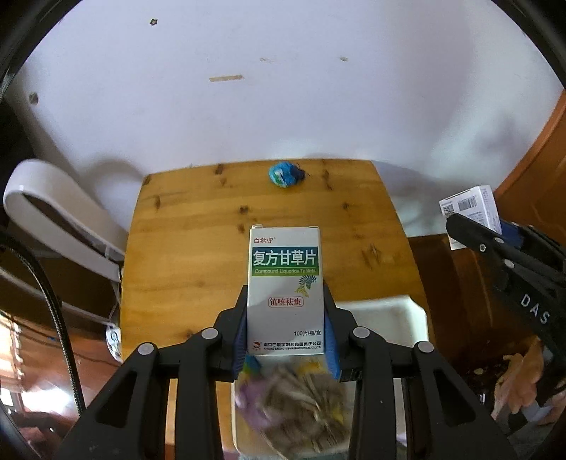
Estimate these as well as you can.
When you look at this photo, can you tell me which of the two, the point at (278, 184) or the point at (284, 258), is positioned farther away from the camera that took it?

point at (278, 184)

How far back from the lens is the point at (111, 136) in cm? Number only.

35.4

Give me the depth of the point at (314, 209). Measure in cm. Number only.

44.1

